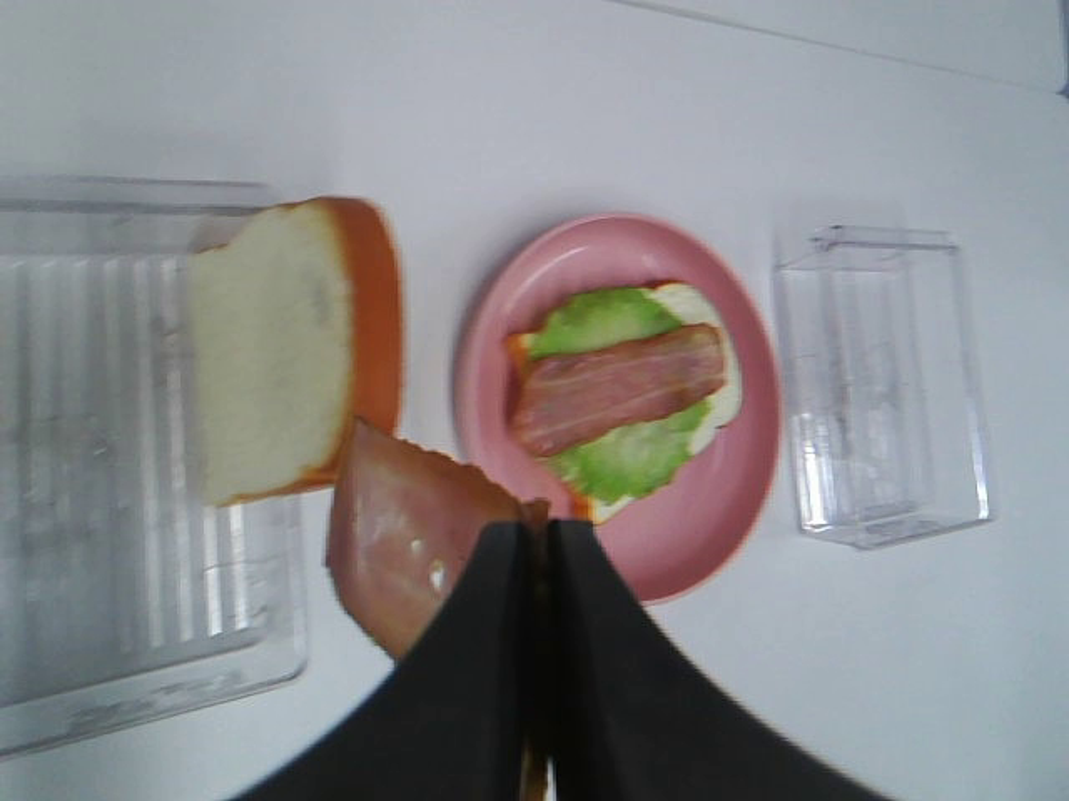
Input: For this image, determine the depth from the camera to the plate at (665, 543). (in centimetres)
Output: 46.3
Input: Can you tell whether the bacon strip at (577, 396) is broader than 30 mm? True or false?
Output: True.
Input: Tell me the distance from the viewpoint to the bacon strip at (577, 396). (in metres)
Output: 0.418
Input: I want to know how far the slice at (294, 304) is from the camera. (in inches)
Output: 10.9
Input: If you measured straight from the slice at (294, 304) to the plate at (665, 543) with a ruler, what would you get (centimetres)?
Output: 27.0
